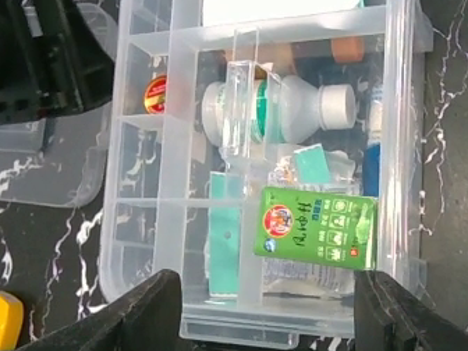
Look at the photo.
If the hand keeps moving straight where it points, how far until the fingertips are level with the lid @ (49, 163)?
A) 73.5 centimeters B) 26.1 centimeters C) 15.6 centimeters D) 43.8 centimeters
B) 26.1 centimeters
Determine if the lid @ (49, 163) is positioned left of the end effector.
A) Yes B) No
A) Yes
